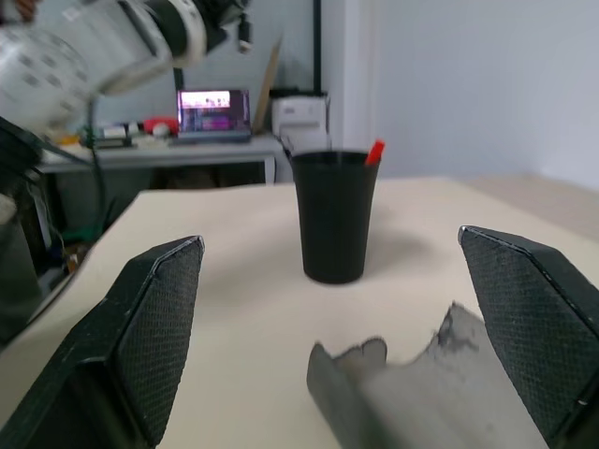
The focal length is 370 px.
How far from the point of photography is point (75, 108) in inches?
9.86

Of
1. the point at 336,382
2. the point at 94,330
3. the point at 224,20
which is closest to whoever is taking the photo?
the point at 94,330

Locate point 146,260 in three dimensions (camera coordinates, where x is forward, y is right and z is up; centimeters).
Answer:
(7.4, -3.0, -0.7)

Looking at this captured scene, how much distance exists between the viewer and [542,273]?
69 millimetres

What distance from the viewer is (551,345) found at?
0.07 metres

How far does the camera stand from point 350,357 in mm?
227

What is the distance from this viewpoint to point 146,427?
64mm

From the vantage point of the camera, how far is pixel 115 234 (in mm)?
497

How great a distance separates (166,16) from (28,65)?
0.334 ft

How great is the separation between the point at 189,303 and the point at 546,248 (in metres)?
0.08

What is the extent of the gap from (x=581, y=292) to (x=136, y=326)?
0.253ft

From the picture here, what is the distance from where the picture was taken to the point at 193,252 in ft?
0.30

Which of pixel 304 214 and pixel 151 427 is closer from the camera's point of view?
pixel 151 427

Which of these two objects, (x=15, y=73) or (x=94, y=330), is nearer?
(x=94, y=330)

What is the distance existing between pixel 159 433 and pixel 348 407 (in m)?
0.14

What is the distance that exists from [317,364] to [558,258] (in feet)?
0.51

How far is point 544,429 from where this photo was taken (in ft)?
0.22

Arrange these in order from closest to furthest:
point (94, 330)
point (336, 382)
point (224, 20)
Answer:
point (94, 330), point (336, 382), point (224, 20)

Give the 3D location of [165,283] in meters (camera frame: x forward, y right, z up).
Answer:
(0.073, -0.026, -0.012)

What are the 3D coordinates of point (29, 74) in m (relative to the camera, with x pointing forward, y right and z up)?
(0.229, -0.166, 0.094)

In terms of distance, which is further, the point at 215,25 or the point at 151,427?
the point at 215,25

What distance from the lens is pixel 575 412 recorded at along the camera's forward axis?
0.06 m

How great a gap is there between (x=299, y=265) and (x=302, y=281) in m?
0.03
